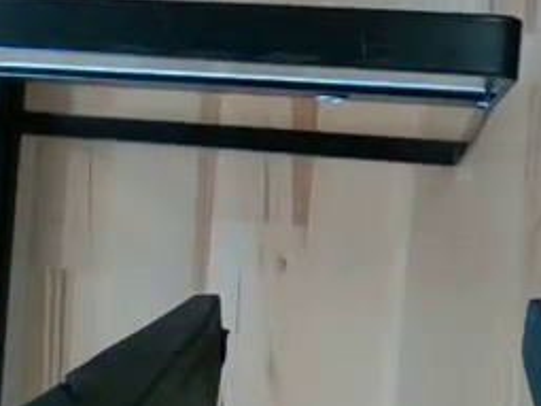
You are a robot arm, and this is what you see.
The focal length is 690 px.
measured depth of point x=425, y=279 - 0.289 m
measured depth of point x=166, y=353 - 0.083 m
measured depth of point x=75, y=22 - 0.132 m
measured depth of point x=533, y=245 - 0.280 m
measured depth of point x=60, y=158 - 0.327 m
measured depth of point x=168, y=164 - 0.316 m
